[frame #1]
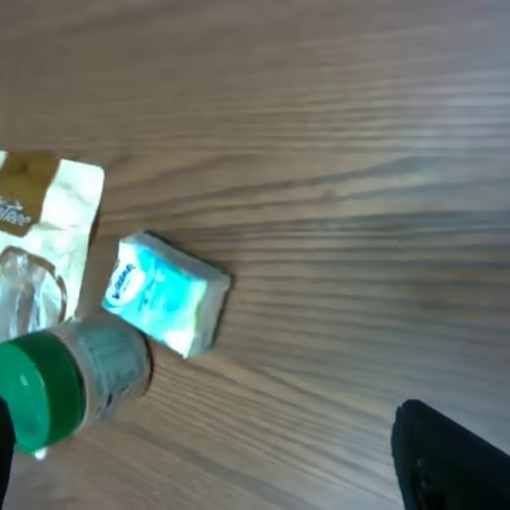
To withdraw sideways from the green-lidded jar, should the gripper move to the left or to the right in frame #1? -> Right.
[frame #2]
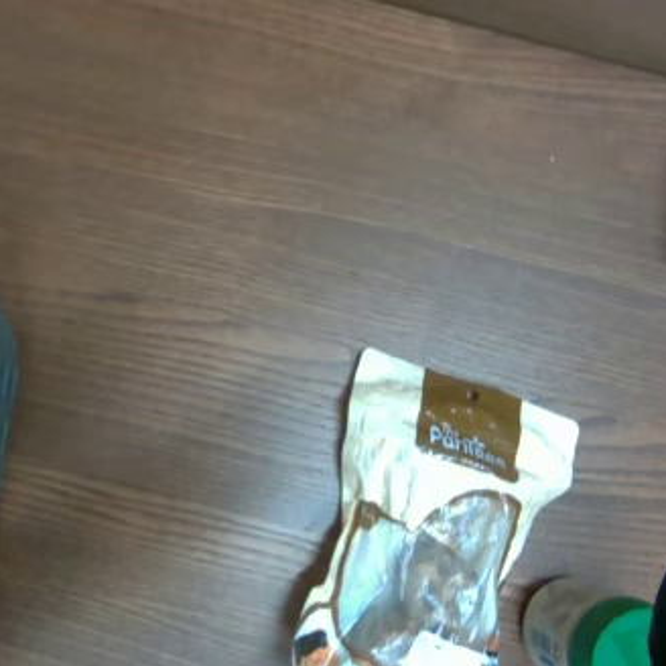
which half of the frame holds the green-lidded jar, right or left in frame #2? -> Right.
